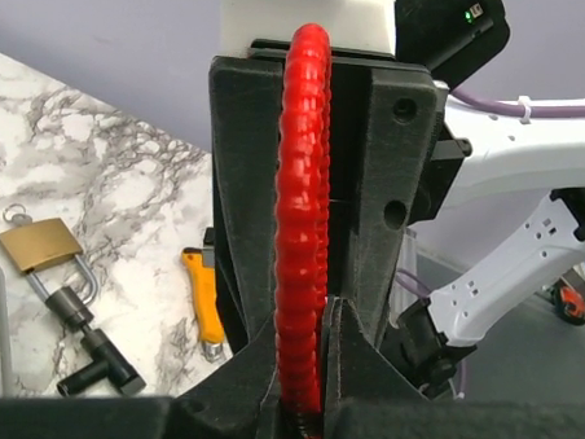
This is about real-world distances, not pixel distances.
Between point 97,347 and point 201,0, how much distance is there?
1.488ft

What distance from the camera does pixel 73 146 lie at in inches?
27.36

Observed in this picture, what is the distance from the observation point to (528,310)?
2.953ft

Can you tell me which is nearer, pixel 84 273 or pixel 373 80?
pixel 373 80

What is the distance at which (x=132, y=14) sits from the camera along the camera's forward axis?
0.716 metres

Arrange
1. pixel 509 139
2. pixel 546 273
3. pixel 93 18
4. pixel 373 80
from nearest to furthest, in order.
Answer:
pixel 373 80
pixel 509 139
pixel 546 273
pixel 93 18

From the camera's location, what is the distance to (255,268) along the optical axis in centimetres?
15.9

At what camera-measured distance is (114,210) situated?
656 mm

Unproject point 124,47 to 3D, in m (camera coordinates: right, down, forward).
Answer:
(-0.233, -0.241, 0.748)

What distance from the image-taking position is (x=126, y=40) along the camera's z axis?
743mm

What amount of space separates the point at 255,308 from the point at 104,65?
2.331ft

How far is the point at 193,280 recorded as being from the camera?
623 mm

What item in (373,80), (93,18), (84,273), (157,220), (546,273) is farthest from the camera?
(93,18)

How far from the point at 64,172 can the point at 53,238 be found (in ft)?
0.390

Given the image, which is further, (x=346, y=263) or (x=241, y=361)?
(x=346, y=263)

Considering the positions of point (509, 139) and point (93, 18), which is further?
point (93, 18)

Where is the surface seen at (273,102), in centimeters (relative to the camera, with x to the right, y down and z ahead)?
(-0.5, -3.5, 15.5)

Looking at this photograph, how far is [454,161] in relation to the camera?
298 millimetres

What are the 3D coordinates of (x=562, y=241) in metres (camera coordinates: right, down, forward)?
(0.249, 0.020, 0.445)

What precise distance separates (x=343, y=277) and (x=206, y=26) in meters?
0.627

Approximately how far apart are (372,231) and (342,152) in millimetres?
31

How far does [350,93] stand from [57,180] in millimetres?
573

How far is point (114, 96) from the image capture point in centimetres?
79.9
